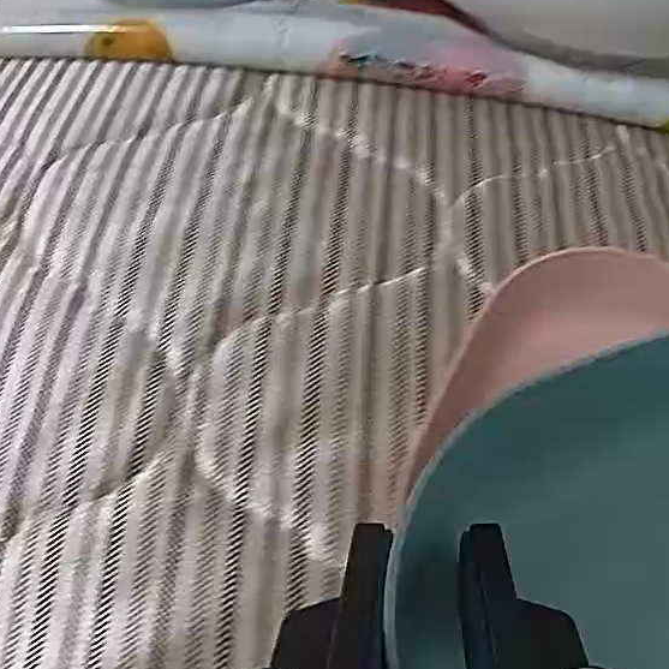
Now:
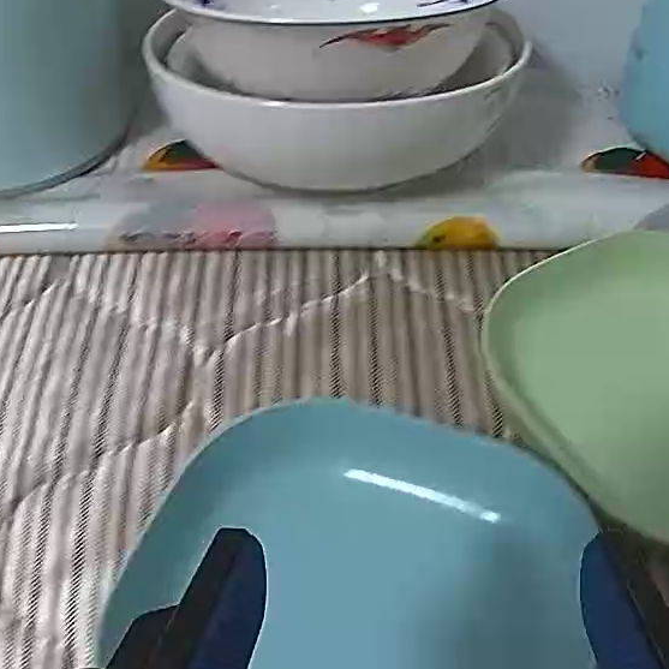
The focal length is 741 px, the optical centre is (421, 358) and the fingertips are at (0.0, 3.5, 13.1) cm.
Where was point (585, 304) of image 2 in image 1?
out of view
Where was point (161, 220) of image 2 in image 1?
[394, 46]
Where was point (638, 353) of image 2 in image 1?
out of view
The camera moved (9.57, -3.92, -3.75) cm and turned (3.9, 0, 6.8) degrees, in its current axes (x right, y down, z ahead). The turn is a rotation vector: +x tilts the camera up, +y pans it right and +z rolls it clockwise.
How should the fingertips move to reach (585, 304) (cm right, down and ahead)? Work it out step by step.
In image 1: out of view, so can't triangulate
Depth by eye ≈ 32.9 cm
Right of the camera = (x − centre x) × depth / focal length = (585 − 421) × 32.9 / 741 = 7.3 cm
Down from the camera = (y − centre y) × depth / focal length = (304 − 358) × 32.9 / 741 = -2.4 cm
Offset = (right, down, depth) − fingertips = (7.3, -2.4, 32.9) − (0.0, 3.5, 13.1) = (7.3, -5.9, 19.8) cm
Between the fingers? no
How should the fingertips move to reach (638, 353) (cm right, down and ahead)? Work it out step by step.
In image 1: out of view, so can't triangulate
Depth by eye ≈ 32.4 cm
Right of the camera ≈ 9.8 cm
Down from the camera ≈ -0.2 cm
Offset = (right, down, depth) − fingertips = (9.8, -0.2, 32.4) − (0.0, 3.5, 13.1) = (9.8, -3.7, 19.3) cm
Between the fingers? no
